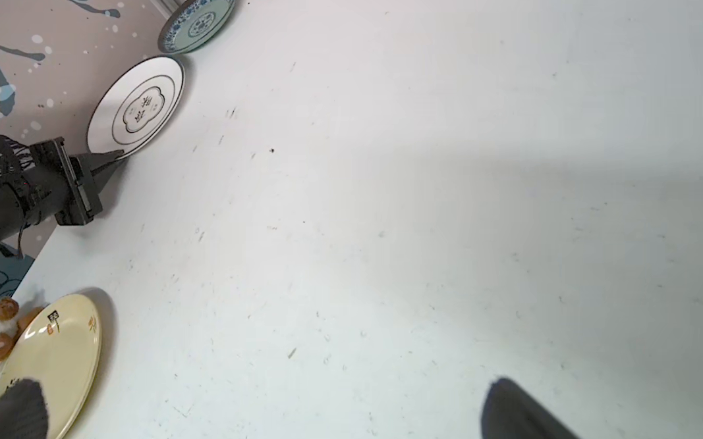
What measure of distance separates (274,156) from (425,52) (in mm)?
172

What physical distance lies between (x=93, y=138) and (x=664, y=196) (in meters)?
0.648

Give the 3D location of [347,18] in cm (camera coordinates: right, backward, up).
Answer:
(-0.5, -49.1, 21.6)

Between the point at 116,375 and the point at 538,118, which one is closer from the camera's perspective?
the point at 538,118

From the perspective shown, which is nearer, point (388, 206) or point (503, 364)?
point (503, 364)

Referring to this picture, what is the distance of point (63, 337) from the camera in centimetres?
44.4

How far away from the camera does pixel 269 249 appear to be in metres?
0.393

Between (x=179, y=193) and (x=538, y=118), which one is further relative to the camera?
(x=179, y=193)

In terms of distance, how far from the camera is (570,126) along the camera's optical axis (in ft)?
1.098

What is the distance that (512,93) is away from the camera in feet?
1.194

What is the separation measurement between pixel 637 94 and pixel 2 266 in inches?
29.19

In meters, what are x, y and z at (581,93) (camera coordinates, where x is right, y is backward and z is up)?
(0.159, -0.342, 0.087)

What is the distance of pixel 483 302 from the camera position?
12.09 inches

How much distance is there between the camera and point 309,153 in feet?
1.388

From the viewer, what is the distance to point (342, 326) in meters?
0.336

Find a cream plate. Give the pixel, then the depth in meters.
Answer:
[61, 360], 0.432 meters

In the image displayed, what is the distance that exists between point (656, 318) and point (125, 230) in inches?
18.52

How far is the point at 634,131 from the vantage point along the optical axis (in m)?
0.317
